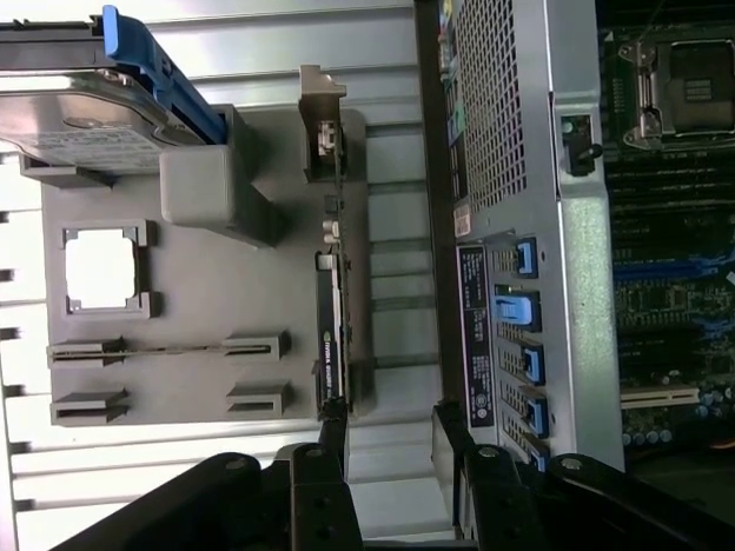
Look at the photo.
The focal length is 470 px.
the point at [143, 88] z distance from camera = 17.9 cm
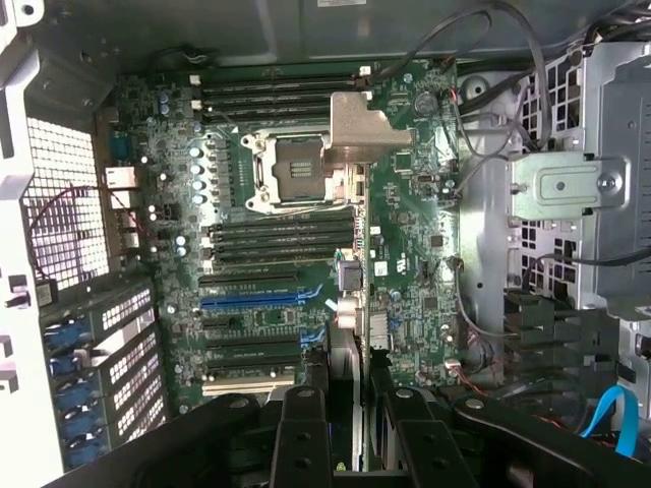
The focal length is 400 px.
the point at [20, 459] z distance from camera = 40.7 cm
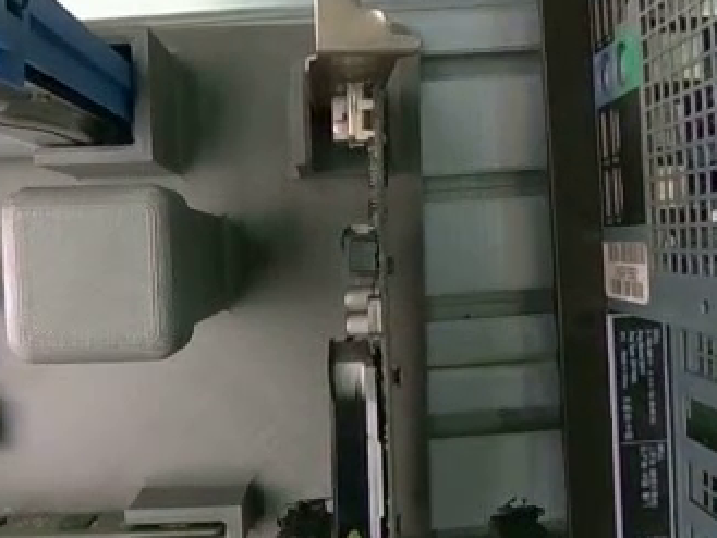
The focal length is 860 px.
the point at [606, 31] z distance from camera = 25.3 cm
